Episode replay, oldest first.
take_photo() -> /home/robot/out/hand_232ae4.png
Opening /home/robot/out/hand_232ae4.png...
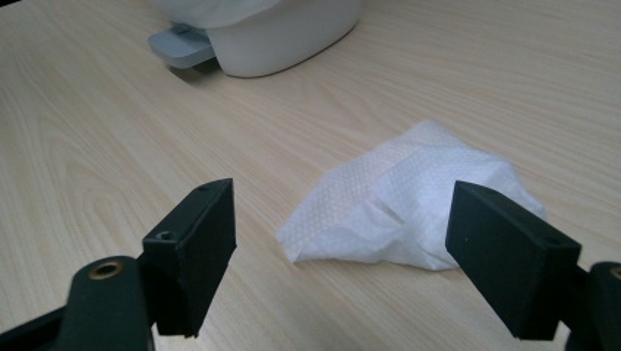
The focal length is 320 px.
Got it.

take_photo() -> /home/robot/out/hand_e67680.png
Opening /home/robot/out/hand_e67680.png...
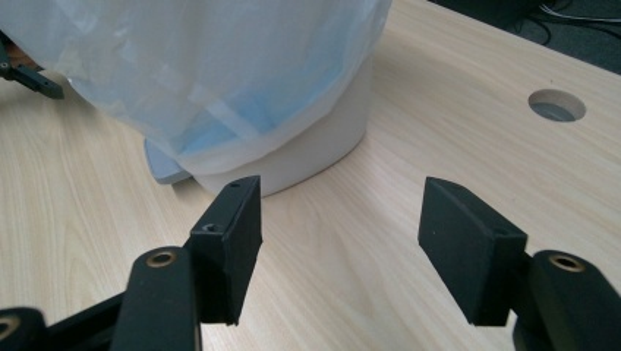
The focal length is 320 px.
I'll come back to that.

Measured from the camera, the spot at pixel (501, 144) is 288 millimetres away.
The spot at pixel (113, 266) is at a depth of 261 millimetres.
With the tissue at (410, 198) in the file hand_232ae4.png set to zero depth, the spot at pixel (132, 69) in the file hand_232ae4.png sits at 148 millimetres.
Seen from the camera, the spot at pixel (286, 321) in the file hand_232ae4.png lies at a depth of 149 millimetres.
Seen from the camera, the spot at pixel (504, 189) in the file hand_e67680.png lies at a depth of 260 millimetres.
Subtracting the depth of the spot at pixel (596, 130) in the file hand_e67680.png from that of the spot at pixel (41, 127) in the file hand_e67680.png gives 101 millimetres.
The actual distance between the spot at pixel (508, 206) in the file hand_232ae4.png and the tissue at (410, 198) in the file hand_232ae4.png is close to 90 millimetres.
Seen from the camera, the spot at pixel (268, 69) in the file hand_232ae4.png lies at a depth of 282 millimetres.
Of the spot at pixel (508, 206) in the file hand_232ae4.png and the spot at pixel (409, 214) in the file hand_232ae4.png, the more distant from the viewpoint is the spot at pixel (409, 214) in the file hand_232ae4.png.
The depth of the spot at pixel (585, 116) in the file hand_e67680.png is 296 millimetres.
